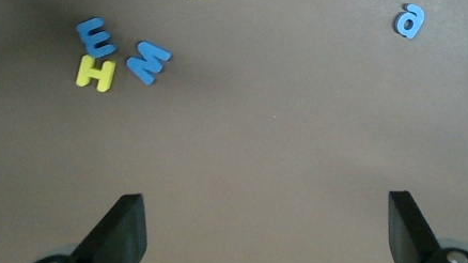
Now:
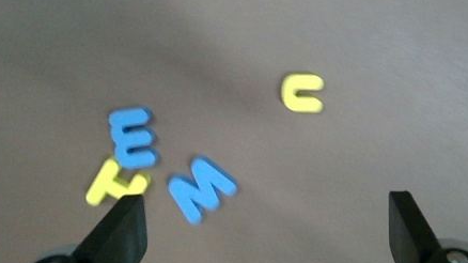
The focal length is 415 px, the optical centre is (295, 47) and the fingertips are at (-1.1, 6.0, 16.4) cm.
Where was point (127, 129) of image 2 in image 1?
[91, 33]
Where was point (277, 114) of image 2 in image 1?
[183, 1]
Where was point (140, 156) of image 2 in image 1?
[104, 48]
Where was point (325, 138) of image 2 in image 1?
[218, 10]
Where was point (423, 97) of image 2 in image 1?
out of view
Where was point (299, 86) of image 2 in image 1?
out of view
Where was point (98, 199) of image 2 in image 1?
[85, 82]
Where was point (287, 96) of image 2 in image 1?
out of view
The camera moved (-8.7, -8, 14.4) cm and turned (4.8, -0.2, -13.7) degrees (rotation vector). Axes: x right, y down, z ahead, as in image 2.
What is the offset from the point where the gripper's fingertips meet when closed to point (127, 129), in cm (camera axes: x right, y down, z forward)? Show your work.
Same point in image 1: (91, 33)
Lens distortion: small
Corrected for the turn = (91, 33) rotated by (-4.8, 0.2, 13.7) degrees = (99, 20)
Parallax in y = 20 - 129 = -109 px
Pixels from centre = 20 - 47 = -27 px
Depth = (focal length × move down - pixels from centre × move ahead) / parallax = (415 × (-8) - (-27) × 14.4) / (-109) = (-3320 - (-388.8)) / (-109) = -2931.2 / (-109) = 26.9 cm
Right of the camera = (x - centre x) × depth / focal length = (127 - 295) × 26.9 / 415 = -10.9 cm
Down from the camera = (y - centre y) × depth / focal length = (129 - 47) × 26.9 / 415 = 5.3 cm
Offset = (right, down, depth) - fingertips = (-10.9, 5.3, 26.9) - (-1.1, 6.0, 16.4) = (-9.8, -0.7, 10.5) cm
If I closed now, would that point be between the fingertips? no
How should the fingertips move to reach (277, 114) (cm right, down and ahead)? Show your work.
Same point in image 1: (183, 1)
Lens distortion: small
Corrected for the turn = (183, 1) rotated by (-4.8, 0.2, 13.7) degrees = (195, 11)
Parallax in y = 11 - 114 = -103 px
Pixels from centre = 11 - 47 = -36 px
Depth = (focal length × move down - pixels from centre × move ahead) / parallax = (415 × (-8) - (-36) × 14.4) / (-103) = (-3320 - (-518.4)) / (-103) = -2801.6 / (-103) = 27.2 cm
Right of the camera = (x - centre x) × depth / focal length = (277 - 295) × 27.2 / 415 = -1.2 cm
Down from the camera = (y - centre y) × depth / focal length = (114 - 47) × 27.2 / 415 = 4.4 cm
Offset = (right, down, depth) - fingertips = (-1.2, 4.4, 27.2) - (-1.1, 6.0, 16.4) = (-0.1, -1.6, 10.8) cm
If I closed now, would that point be between the fingertips? no
